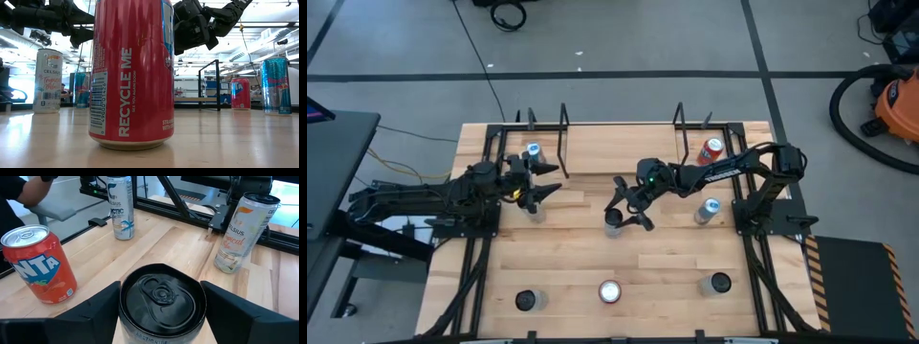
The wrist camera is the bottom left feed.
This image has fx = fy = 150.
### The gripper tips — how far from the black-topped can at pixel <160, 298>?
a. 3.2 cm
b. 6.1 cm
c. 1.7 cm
c

